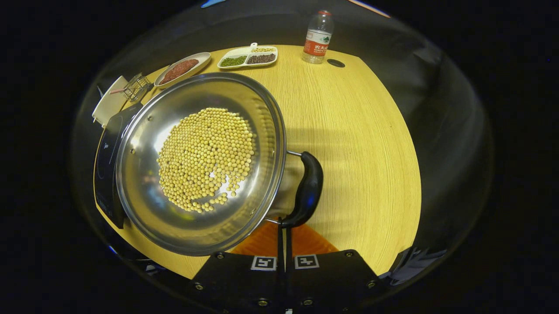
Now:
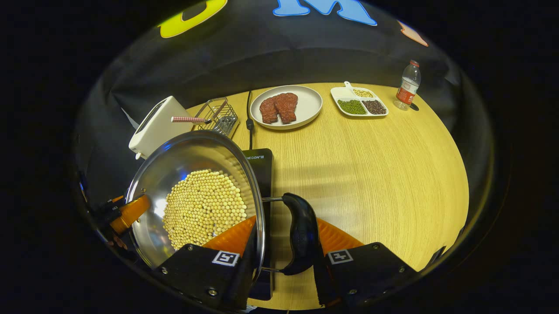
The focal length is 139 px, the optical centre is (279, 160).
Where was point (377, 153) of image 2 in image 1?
[362, 107]
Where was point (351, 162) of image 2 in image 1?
[332, 109]
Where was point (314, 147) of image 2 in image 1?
[290, 90]
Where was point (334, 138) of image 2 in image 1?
[314, 86]
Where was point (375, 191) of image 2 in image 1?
[360, 143]
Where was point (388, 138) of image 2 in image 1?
[373, 98]
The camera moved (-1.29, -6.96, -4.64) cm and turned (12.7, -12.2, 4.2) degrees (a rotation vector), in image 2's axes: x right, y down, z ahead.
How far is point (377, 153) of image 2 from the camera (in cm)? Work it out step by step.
Same point in image 1: (362, 107)
Lens distortion: too large to triangulate
Depth by eye: about 26.3 cm
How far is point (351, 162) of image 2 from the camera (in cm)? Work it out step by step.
Same point in image 1: (332, 109)
Lens distortion: too large to triangulate
Depth by eye: about 26.9 cm
